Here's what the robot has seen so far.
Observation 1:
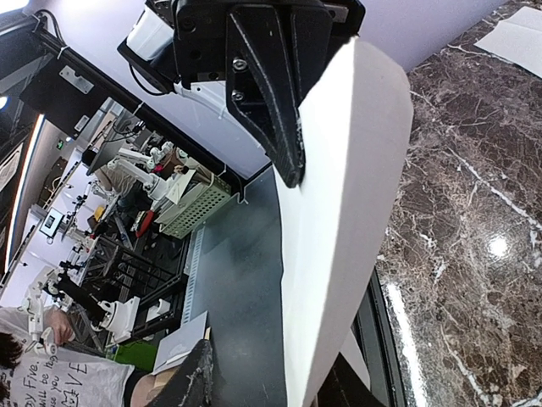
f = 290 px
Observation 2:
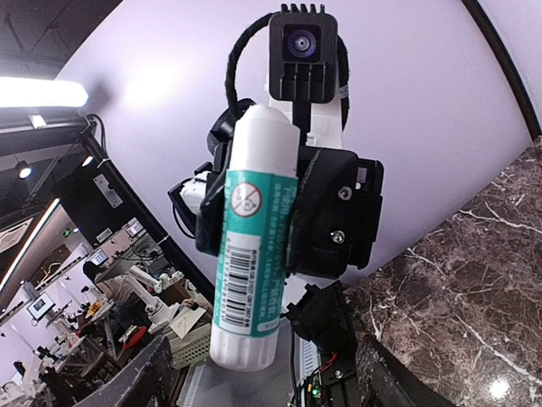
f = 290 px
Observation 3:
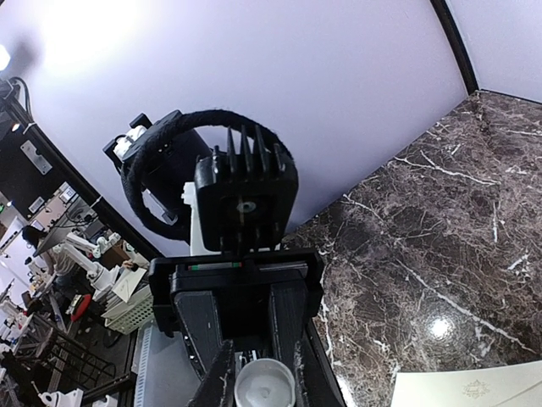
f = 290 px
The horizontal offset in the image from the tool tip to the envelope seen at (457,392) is 0.23m to the right.
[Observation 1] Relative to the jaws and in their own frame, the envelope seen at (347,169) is 0.02m to the right, 0.07m up and 0.01m back.
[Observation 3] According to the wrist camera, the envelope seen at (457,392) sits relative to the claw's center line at 0.22m down.
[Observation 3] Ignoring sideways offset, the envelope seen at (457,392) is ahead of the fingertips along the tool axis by 0.06m.
